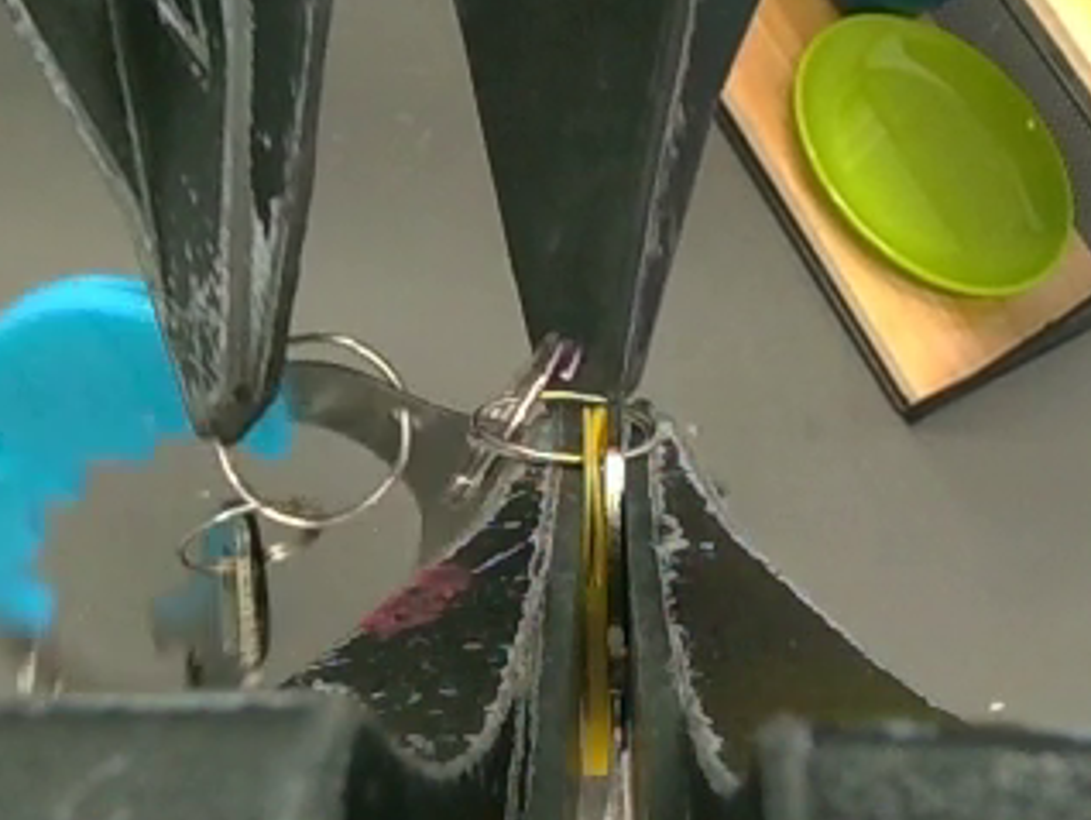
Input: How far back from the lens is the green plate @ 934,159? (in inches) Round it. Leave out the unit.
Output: 24
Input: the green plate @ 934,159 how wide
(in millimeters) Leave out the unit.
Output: 149
